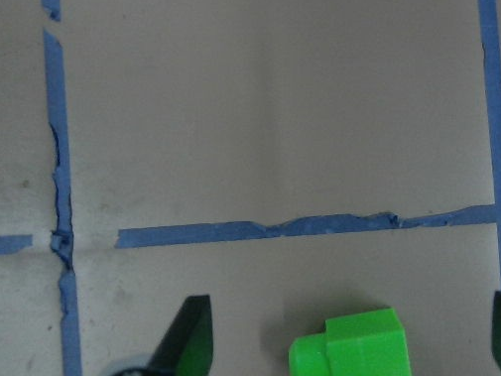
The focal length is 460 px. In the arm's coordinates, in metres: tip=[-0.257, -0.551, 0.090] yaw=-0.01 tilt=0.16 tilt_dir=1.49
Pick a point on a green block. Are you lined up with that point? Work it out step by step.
Green block: pixel (363, 343)
Going straight down, the gripper lands at: (337, 257)
Offset right in the image ≈ 0.010 m
Offset up in the image ≈ -0.036 m
Image right, in the arm's axes = (cos(yaw), sin(yaw)) = (cos(-0.01), sin(-0.01)) = (1.000, -0.010)
Image up, in the arm's axes = (-sin(yaw), cos(yaw)) = (0.010, 1.000)
Move = offset right × image right + offset up × image up = 0.010 × (1.000, -0.010) + (-0.036) × (0.010, 1.000) = (0.010, -0.036) m
New position = tip + move = (-0.257, -0.551) + (0.010, -0.036) = (-0.247, -0.587) m
Length of the move = √(0.010² + (-0.036)²) = 0.037 m
Lined up (within 0.02 m)? 0.037 ≥ 0.02, so no
